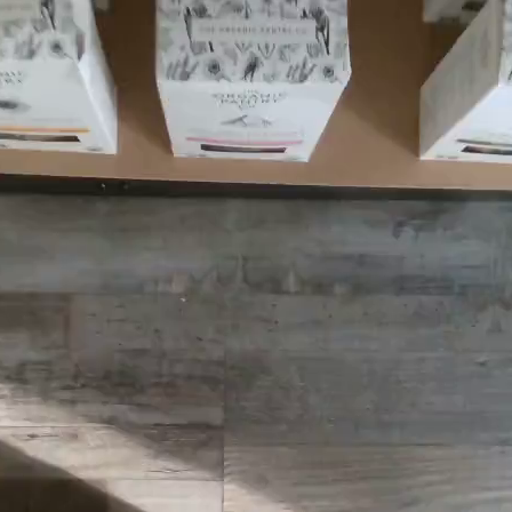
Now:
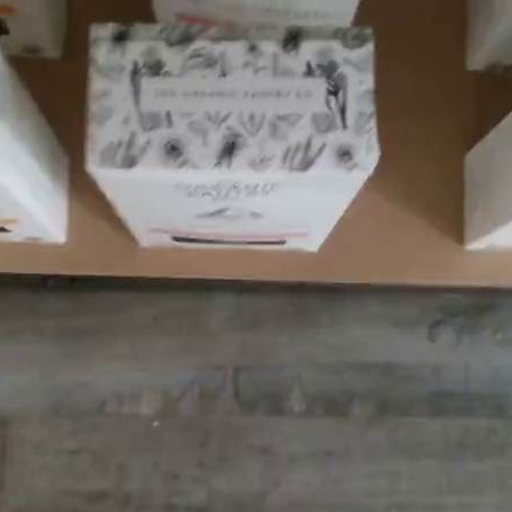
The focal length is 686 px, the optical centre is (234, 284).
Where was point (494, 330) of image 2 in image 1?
[445, 229]
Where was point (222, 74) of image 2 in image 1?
[246, 16]
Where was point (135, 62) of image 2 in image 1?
[187, 7]
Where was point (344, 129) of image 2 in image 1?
[328, 55]
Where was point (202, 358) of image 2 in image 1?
[219, 250]
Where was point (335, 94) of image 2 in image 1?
[321, 30]
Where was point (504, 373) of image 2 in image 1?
[452, 261]
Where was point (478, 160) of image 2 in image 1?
[428, 89]
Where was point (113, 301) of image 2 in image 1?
[149, 205]
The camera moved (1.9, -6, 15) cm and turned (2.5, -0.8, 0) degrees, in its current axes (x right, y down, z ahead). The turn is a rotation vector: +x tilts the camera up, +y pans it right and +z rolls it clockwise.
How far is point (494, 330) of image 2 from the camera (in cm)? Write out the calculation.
Match in image 1: (445, 229)
Lens distortion: small
Without the rotation = (445, 229) rotated by (-2.5, 0.8, 0) degrees = (455, 259)
Shift in y = 259 − 330 = -71 px
Pixels from centre = 259 − 284 = -25 px
Depth = (focal length × move down − pixels from centre × move ahead) ÷ shift = (686 × (-6) − (-25) × 15) ÷ (-71) = (-4116 − (-375)) ÷ (-71) = -3741 ÷ (-71) = 52.7 cm
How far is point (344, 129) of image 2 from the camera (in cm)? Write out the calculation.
Match in image 1: (328, 55)
Lens distortion: small
Without the rotation = (328, 55) rotated by (-2.5, 0.8, 0) degrees = (336, 87)
Shift in y = 87 − 129 = -42 px
Pixels from centre = 87 − 284 = -197 px
Depth = (focal length × move down − pixels from centre × move ahead) ÷ shift = (686 × (-6) − (-197) × 15) ÷ (-42) = (-4116 − (-2955)) ÷ (-42) = -1161 ÷ (-42) = 27.6 cm
